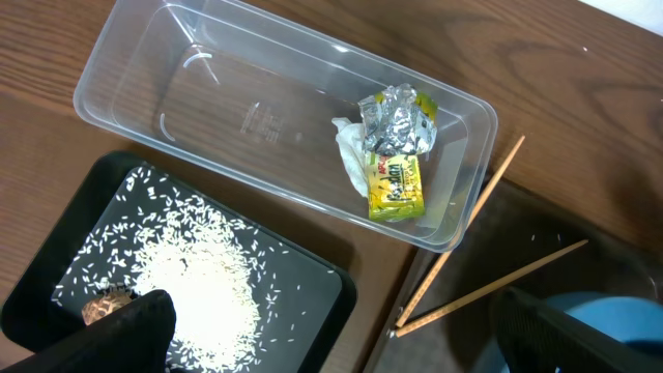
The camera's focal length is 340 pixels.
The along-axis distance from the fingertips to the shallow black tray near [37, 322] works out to 15cm.
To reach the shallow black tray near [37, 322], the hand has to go left.
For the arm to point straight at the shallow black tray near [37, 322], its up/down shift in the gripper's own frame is 18cm down.
